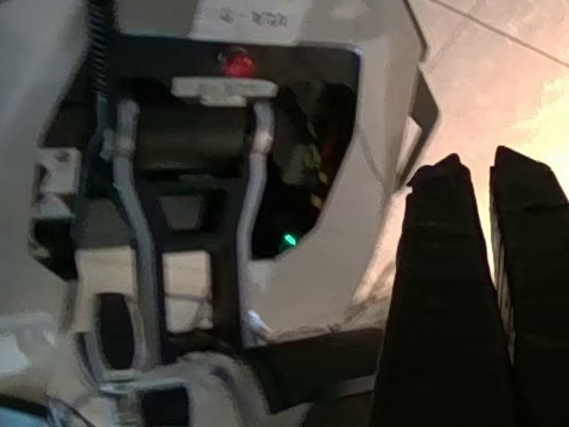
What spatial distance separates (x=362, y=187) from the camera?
0.931 meters

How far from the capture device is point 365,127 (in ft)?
2.812

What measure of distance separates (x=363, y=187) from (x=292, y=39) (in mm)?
250

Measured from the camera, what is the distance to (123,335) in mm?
465

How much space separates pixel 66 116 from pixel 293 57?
0.723ft

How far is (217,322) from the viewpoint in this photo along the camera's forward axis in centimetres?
92.8

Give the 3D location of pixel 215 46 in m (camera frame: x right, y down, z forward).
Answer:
(-0.059, -0.151, 0.721)

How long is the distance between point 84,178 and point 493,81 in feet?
2.326

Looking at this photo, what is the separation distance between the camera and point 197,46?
2.348 ft

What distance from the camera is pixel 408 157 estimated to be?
3.135 feet

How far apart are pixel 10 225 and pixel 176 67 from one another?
0.782ft

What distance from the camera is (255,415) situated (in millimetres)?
515

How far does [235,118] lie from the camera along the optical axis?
2.752 ft

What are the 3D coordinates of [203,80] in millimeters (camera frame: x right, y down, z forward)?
(-72, -125, 747)

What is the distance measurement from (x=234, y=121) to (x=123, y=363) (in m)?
0.423

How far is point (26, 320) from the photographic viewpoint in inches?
36.01

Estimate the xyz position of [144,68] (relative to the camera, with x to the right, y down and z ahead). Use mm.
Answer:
(-121, -130, 722)

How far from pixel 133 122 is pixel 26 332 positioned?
0.287 m
